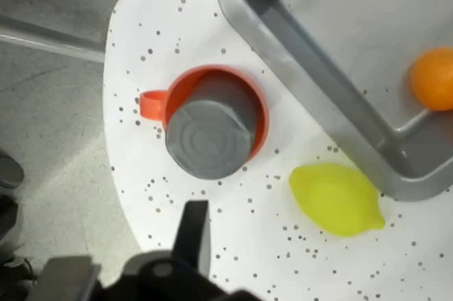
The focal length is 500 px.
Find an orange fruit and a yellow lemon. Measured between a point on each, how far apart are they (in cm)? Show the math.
Orange fruit: pixel (444, 79), depth ≈ 30.9 cm
Yellow lemon: pixel (339, 200), depth ≈ 31.1 cm
Difference in the image plane ≈ 9.8 cm
Depth difference = 31.1 − 30.9 = 0.2 cm
Total distance = √(difference in the image plane² + depth difference²) = √(9.8² + 0.2²) = 9.8 cm
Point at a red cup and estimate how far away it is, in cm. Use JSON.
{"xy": [253, 95], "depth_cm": 27.1}
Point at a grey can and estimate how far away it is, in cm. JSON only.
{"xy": [210, 137], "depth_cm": 24.6}
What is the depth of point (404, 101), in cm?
35.1
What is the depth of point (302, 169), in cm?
31.6
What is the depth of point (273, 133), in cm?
31.0
